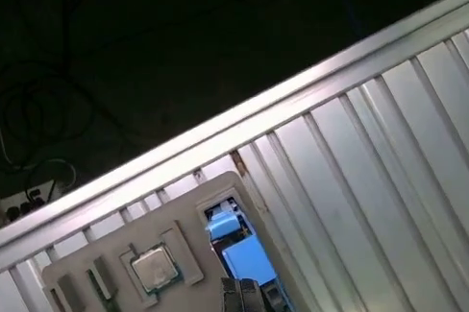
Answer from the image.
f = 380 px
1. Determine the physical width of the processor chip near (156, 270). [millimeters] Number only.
34
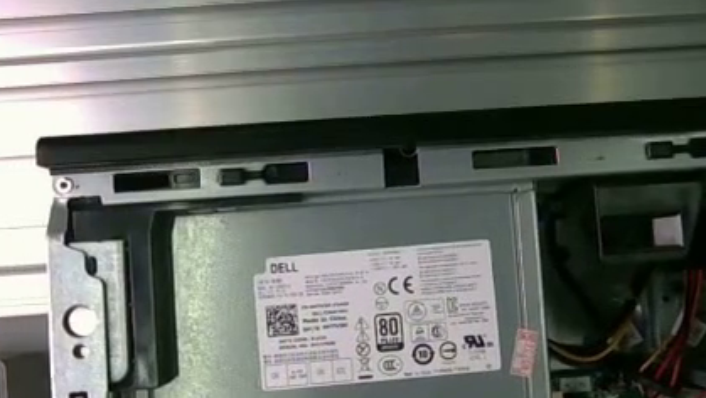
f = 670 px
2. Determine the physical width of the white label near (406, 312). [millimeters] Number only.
42
